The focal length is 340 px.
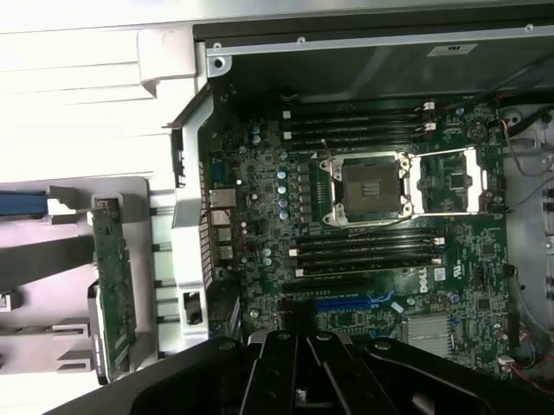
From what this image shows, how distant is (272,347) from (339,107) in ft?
0.974

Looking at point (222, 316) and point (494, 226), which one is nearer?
point (222, 316)

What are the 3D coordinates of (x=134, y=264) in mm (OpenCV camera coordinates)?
(-153, 58, 367)

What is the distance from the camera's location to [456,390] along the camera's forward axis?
0.270ft

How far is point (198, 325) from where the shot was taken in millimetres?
205

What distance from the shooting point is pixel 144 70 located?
20.2cm

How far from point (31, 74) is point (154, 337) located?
31.7 cm

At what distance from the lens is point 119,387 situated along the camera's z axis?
0.262 feet

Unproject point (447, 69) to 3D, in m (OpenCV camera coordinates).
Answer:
(0.141, -0.117, 0.279)

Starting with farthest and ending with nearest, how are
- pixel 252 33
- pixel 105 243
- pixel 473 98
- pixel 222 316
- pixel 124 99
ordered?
pixel 124 99
pixel 473 98
pixel 105 243
pixel 222 316
pixel 252 33

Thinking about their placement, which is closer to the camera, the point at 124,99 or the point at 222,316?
the point at 222,316

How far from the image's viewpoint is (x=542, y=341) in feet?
1.188

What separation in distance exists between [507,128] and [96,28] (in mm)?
459

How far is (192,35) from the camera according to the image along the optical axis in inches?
7.83

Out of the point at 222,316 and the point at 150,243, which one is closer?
the point at 222,316

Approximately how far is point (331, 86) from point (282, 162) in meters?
0.087

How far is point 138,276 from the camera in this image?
14.49 inches

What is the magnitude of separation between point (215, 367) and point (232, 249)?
0.250m

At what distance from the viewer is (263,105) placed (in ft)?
1.123

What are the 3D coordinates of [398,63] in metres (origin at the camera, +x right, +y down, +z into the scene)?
(0.094, -0.114, 0.260)

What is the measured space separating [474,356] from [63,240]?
0.432 m

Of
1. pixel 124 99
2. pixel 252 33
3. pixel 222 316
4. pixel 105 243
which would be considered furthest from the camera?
pixel 124 99

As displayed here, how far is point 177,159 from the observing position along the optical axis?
0.216 metres
